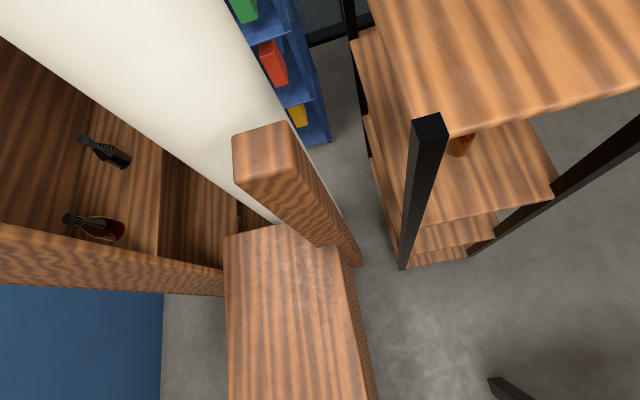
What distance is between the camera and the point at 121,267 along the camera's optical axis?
0.87 metres

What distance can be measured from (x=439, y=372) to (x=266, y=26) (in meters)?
2.02

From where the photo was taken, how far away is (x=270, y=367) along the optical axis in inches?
41.98

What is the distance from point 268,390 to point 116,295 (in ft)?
4.23

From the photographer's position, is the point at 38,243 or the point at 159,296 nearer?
the point at 38,243

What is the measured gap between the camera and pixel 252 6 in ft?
4.13

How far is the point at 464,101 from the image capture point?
0.40 m

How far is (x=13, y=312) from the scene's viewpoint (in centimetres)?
126.4

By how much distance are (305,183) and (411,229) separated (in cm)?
38.9

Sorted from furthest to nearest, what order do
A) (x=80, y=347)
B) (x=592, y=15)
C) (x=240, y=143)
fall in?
(x=80, y=347), (x=240, y=143), (x=592, y=15)

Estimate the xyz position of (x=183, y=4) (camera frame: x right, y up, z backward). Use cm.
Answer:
(-23.1, 33.1, -48.3)

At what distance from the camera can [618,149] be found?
0.56m

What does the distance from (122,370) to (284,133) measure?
6.317 feet

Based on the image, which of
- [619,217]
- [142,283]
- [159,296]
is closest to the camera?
[142,283]

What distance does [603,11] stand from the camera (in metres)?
0.39

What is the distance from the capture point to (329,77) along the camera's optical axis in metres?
2.48

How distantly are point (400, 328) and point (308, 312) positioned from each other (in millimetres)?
852

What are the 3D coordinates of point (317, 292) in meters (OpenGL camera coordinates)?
(-0.010, -0.363, -1.120)

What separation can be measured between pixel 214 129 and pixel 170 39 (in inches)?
8.55

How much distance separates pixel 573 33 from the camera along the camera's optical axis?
393 mm

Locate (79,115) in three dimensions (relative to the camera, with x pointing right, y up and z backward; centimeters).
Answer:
(-98.9, 34.8, -117.5)

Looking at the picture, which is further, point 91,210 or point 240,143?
point 91,210

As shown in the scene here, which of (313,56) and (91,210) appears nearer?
(91,210)
